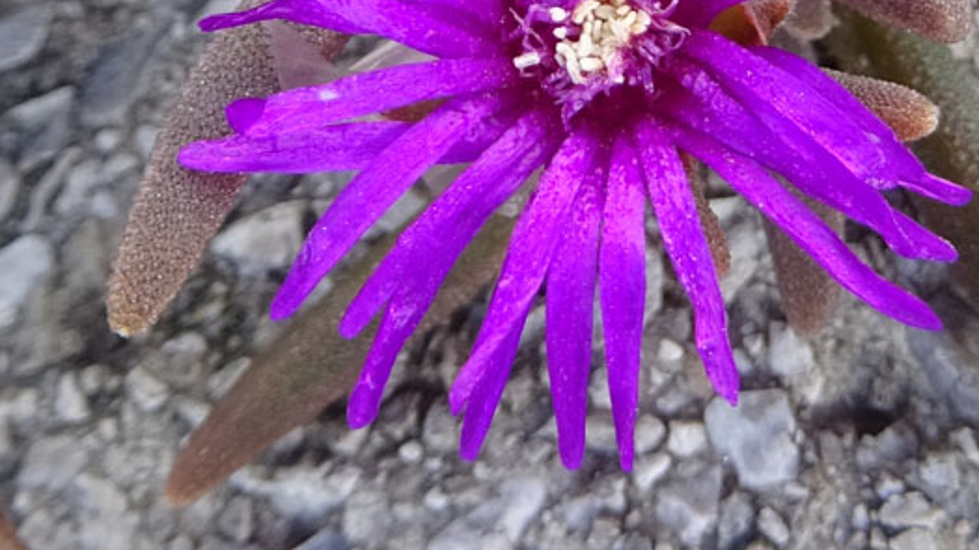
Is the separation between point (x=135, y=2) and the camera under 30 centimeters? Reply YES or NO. YES
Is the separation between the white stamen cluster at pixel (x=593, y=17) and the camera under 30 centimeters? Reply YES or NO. YES
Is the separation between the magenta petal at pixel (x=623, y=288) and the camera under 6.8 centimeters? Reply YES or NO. NO
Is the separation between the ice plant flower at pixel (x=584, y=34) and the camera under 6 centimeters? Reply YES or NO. NO
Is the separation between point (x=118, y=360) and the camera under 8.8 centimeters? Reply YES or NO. NO
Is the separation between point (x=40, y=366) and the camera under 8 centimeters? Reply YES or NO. NO
